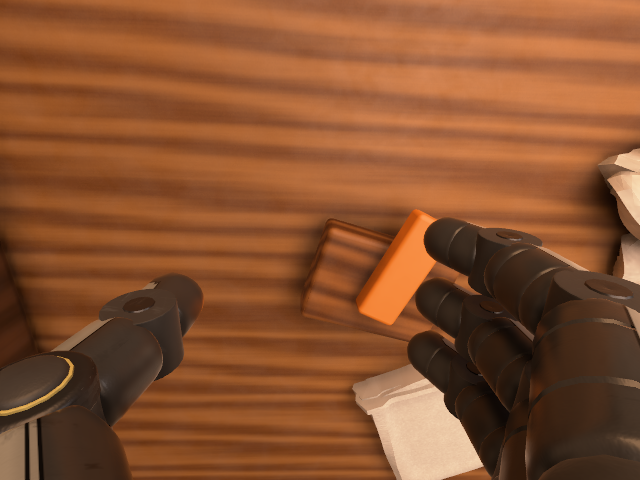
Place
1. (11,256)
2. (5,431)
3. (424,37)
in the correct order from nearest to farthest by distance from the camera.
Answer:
(5,431) → (424,37) → (11,256)

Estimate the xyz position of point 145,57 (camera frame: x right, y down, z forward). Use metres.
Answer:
(-0.189, -0.198, 0.359)

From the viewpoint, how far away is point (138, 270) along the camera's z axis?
1.471ft

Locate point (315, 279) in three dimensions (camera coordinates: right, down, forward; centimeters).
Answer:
(-0.6, 4.9, 41.2)

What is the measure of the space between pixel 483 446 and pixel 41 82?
1.648ft

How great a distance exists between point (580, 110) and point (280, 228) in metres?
0.397

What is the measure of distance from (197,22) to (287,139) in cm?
15.0

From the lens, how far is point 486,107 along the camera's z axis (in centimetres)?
39.5

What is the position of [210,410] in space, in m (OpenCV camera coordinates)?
(-0.180, 0.281, 0.544)

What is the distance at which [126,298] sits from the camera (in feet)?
0.416

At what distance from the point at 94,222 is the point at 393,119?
395mm

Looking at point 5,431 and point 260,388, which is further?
point 260,388

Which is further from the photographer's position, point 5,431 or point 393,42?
point 393,42

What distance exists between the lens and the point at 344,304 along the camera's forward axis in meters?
0.426

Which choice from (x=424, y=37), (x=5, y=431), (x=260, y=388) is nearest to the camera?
(x=5, y=431)

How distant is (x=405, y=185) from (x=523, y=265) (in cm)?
33.5

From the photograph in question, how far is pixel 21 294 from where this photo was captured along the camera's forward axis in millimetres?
452

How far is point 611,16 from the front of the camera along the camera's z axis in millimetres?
367

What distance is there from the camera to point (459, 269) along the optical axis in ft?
0.437

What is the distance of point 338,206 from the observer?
43.0cm

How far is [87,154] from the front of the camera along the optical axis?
1.285 feet

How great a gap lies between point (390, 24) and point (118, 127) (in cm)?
32.8
